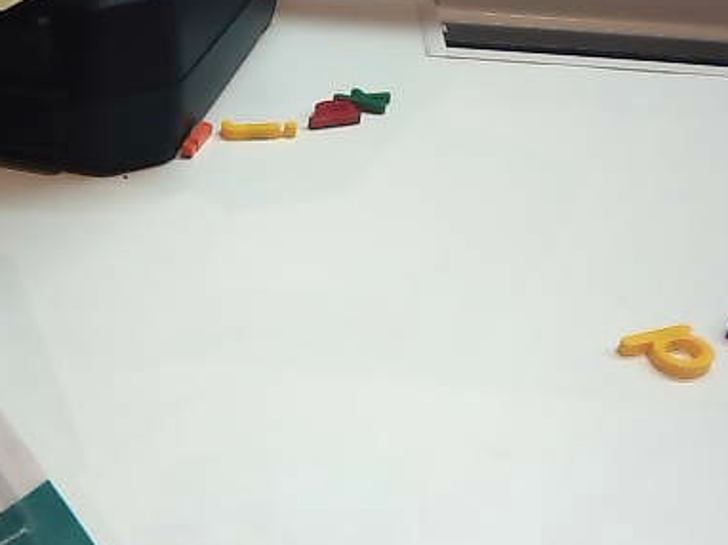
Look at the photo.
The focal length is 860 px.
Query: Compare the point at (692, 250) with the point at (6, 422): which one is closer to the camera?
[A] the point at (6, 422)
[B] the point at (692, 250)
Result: [A] the point at (6, 422)
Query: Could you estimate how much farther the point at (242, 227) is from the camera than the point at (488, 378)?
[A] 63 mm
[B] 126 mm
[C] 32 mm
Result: [A] 63 mm
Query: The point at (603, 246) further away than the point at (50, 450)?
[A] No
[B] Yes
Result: [B] Yes
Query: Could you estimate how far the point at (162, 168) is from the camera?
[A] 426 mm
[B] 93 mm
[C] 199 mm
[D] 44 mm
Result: [A] 426 mm
